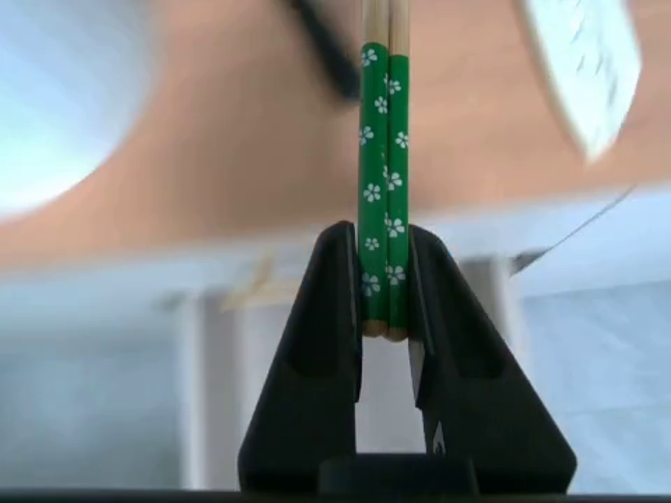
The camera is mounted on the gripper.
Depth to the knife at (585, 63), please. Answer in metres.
Somewhere near 0.218 m.

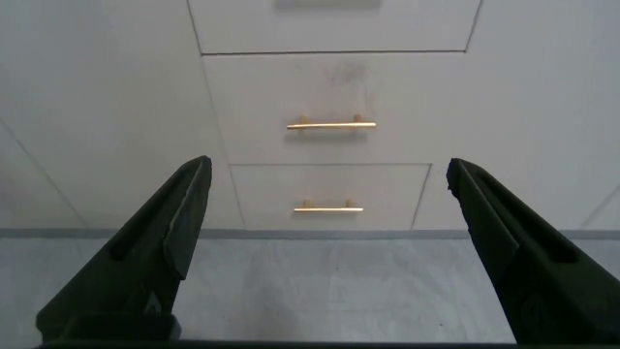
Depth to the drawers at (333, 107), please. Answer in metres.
Somewhere near 0.556 m.

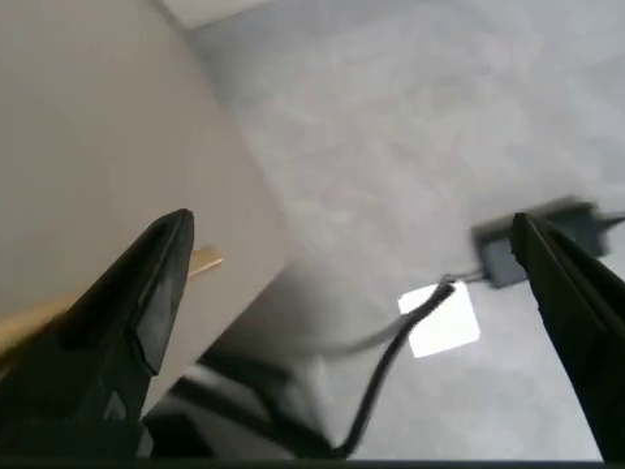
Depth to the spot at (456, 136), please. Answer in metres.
Somewhere near 0.726 m.

